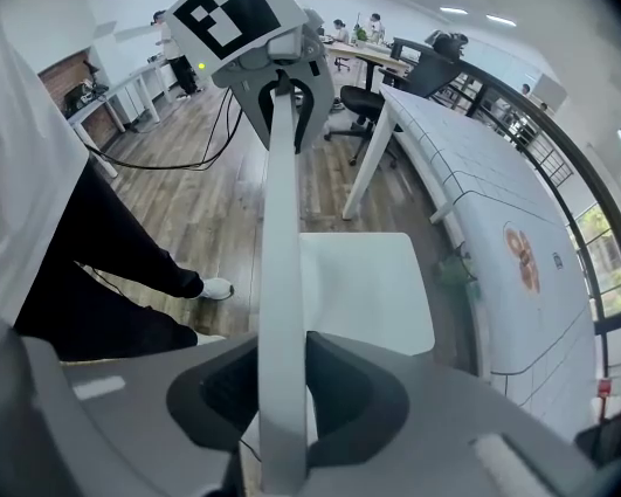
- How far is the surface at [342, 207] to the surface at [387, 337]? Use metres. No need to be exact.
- 0.93m.
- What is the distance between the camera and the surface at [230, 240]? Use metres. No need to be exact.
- 0.99m.
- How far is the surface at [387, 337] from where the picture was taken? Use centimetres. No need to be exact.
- 42cm.
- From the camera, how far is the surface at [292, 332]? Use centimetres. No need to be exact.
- 8cm.
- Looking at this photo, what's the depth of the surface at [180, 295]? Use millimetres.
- 638mm.
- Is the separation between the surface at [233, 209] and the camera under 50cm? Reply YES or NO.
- NO.
